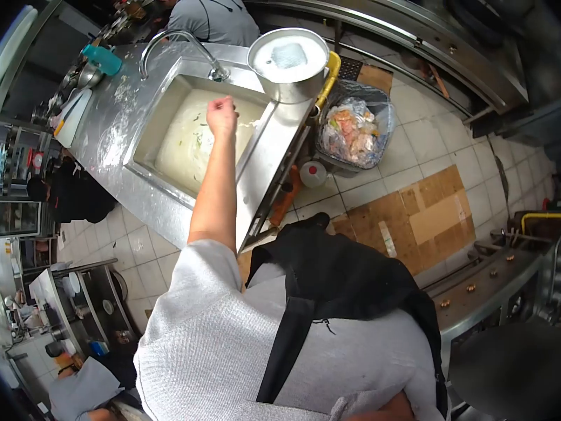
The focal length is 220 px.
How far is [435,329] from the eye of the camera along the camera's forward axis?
190 mm

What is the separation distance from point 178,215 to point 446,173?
163.9 centimetres

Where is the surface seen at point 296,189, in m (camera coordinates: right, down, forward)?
(0.097, -0.127, 1.276)

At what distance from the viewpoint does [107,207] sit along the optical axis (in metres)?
1.633

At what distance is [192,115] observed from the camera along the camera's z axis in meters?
0.719

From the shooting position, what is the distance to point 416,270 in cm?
124.3

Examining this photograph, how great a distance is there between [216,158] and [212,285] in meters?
0.280

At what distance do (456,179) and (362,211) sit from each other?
0.808m

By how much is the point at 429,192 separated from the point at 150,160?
63.13 inches

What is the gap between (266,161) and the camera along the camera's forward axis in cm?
54.2

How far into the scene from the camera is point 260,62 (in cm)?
45.4

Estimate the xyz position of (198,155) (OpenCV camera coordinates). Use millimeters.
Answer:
(-296, -195, 722)

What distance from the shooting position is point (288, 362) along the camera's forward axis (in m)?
0.133

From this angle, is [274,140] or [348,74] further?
[348,74]

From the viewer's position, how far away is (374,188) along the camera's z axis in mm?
1273

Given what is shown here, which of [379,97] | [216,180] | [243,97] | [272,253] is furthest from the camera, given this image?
[379,97]

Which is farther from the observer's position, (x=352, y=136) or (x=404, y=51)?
(x=404, y=51)

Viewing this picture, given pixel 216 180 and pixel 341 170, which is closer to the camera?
pixel 216 180

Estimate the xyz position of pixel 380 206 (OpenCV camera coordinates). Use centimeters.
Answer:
(63.2, -2.3, 126.2)

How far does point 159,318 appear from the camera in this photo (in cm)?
15.9

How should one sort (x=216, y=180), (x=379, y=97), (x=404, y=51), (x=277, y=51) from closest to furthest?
(x=216, y=180) → (x=277, y=51) → (x=379, y=97) → (x=404, y=51)

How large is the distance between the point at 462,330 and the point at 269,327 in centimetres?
89.6

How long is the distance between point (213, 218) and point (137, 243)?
176.8 cm
